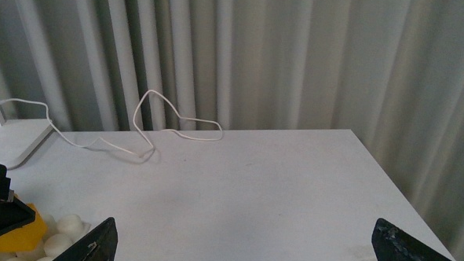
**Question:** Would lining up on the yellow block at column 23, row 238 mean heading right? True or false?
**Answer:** False.

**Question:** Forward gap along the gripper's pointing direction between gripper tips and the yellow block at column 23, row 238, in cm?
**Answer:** 14.2

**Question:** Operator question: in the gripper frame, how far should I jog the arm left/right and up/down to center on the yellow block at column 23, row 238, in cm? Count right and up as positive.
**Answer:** -19.2, -15.0

